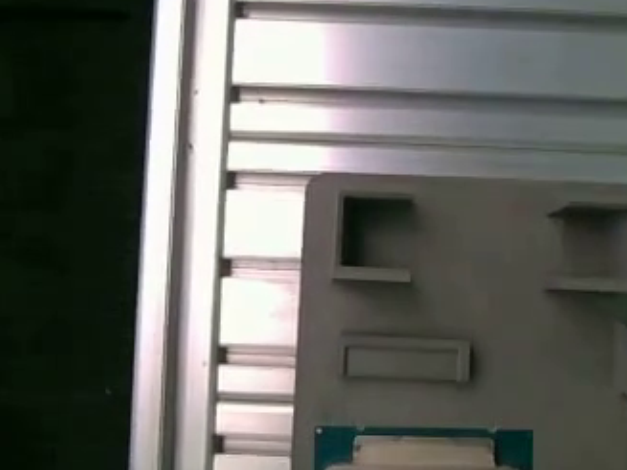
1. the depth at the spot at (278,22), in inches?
14.0 in
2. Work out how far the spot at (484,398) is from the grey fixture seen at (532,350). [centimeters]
3.0 cm
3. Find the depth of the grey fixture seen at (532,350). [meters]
0.331 m
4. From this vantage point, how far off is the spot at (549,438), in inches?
12.9 in
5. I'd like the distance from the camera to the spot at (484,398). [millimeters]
332 mm
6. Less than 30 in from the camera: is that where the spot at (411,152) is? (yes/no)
yes
